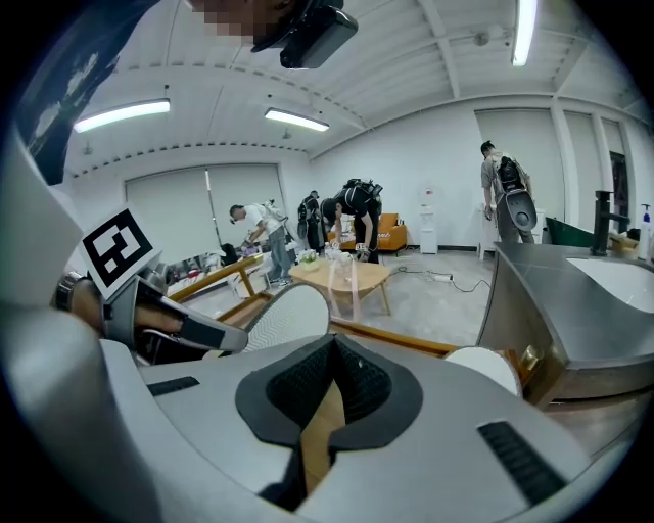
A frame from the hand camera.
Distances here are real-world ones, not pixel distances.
From pixel (396, 254) to pixel (307, 243) it is 2.17m.
The range from the camera to pixel (412, 260) is 2.32m.
The range from the camera to pixel (307, 243) is 3.83m.
The real-world distance between pixel (203, 198) and pixel (412, 260) is approximately 4.08m.
The segment joining pixel (205, 158) and pixel (194, 219) has a length of 1.22m.
Judging by eye, pixel (396, 254) is 2.71m from the camera.
The depth of pixel (205, 158) is 2.17m.
Between pixel (194, 219) and pixel (370, 198), the greater distance from the camera belongs to pixel (194, 219).
